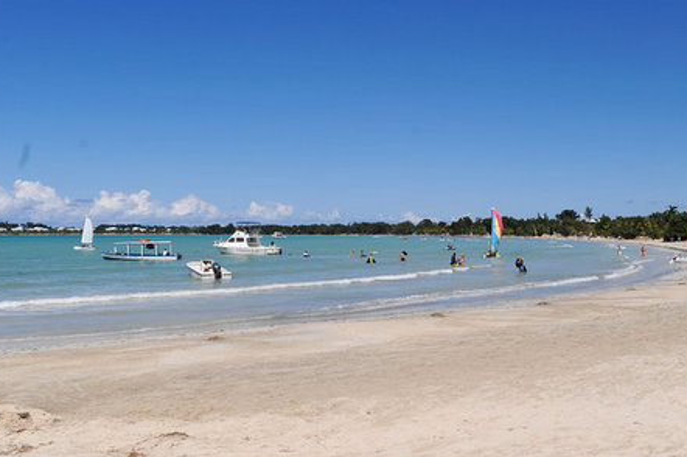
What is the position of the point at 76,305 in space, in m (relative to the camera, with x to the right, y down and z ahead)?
(-11.99, 3.57, 28.83)

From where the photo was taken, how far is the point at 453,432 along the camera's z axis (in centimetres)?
745

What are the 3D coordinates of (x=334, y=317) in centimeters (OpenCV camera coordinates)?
(-27, 331, 2241)

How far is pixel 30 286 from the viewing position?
3963 cm

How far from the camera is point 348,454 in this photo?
680 cm

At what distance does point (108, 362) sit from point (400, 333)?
7524mm

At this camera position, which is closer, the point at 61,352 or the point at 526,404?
the point at 526,404

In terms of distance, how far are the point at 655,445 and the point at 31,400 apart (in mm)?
9776

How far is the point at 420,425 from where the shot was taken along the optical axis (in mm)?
7914

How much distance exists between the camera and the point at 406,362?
41.4 feet

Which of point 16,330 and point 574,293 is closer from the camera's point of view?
point 16,330

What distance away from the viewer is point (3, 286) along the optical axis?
3990 cm

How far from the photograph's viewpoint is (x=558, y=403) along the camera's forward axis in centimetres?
858

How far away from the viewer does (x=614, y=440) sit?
670 centimetres

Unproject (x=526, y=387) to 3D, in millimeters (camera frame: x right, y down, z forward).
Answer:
(2993, 2616, 9688)

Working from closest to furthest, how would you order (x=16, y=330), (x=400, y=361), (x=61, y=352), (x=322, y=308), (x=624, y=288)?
(x=400, y=361)
(x=61, y=352)
(x=16, y=330)
(x=322, y=308)
(x=624, y=288)

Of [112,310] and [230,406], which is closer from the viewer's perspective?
[230,406]

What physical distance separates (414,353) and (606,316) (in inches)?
372

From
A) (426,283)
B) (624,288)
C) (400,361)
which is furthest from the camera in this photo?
(426,283)

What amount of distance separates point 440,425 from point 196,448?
3.05 metres

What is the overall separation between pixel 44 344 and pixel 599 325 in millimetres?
15934

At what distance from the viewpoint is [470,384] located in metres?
10.2

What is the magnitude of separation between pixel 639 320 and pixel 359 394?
1194 cm
